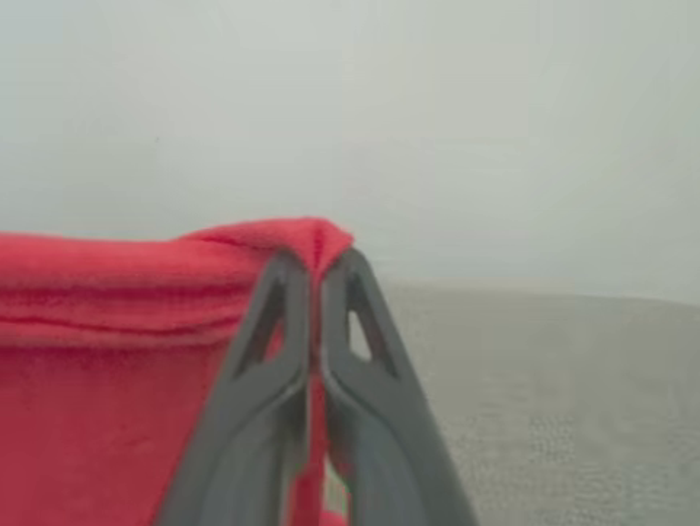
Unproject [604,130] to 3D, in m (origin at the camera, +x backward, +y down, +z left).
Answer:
(-0.607, -0.113, -0.217)

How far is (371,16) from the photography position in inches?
22.21

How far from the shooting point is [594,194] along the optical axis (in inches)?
25.13

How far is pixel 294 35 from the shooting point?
0.574 meters

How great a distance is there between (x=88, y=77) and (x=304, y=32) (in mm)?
193

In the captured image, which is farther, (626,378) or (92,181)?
(92,181)

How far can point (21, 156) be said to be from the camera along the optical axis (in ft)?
2.105

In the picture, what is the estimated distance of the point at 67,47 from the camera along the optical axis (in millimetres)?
587

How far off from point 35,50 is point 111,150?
10.6cm

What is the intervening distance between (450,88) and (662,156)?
19.6cm

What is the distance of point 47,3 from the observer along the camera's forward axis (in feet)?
1.865

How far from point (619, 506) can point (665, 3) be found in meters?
0.425

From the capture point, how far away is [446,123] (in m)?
0.609

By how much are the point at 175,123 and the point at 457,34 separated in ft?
0.834

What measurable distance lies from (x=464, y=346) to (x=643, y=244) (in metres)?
0.375

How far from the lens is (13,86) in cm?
60.7

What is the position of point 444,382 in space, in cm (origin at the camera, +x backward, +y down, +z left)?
(-33.3, 5.4, -4.3)

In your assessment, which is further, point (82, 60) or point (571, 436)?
point (82, 60)

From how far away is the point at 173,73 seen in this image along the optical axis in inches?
23.45

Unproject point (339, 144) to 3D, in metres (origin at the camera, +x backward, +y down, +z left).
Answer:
(-0.623, -0.103, 0.009)
